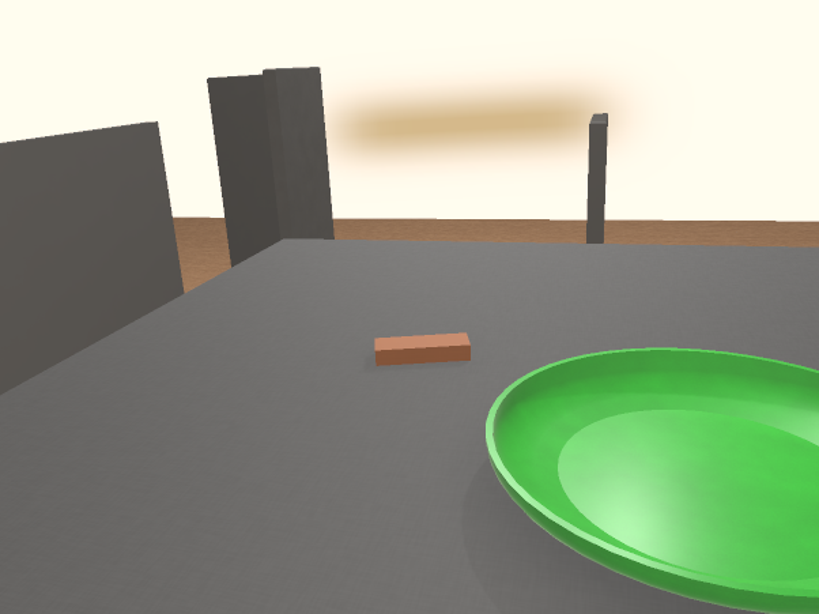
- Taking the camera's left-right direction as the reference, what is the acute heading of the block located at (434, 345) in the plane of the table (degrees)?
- Around 3°.
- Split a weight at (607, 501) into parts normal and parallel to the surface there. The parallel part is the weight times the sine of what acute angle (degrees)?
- Around 0°.
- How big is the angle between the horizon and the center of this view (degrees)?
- Around 19°.
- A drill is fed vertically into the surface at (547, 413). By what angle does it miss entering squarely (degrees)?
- Around 24°.
